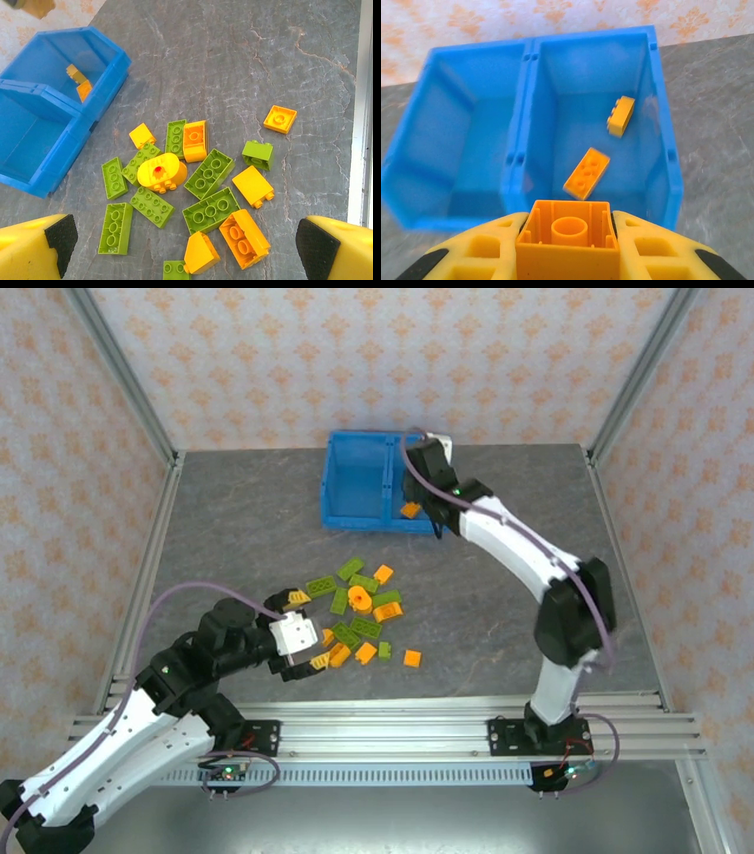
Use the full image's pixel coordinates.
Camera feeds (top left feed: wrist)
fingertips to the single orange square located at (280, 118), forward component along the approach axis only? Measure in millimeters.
Around 217mm.
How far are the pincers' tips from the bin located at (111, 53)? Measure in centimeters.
Around 44.3cm.
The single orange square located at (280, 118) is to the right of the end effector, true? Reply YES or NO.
YES.
